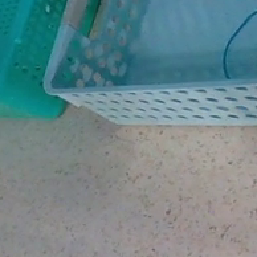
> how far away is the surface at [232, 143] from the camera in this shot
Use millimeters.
400
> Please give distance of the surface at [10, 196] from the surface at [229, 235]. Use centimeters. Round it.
26
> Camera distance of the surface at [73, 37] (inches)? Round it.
18
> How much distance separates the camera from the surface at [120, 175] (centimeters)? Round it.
46
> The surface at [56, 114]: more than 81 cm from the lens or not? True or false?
False
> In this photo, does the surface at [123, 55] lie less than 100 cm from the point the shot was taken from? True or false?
True
